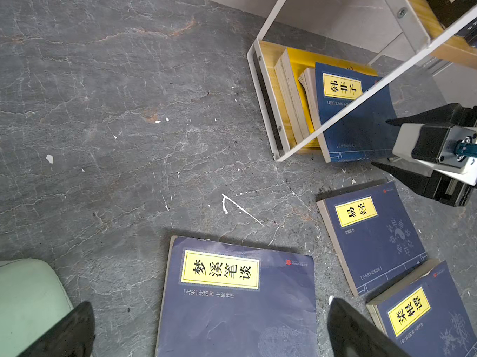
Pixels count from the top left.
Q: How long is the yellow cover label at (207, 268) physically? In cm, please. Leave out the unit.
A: 9.1
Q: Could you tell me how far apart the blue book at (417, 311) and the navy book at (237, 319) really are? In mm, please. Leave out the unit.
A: 287
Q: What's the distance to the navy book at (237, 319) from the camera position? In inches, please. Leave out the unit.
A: 10.0
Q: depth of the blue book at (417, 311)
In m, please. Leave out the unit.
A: 0.342
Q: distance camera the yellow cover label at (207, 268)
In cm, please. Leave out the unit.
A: 25.9
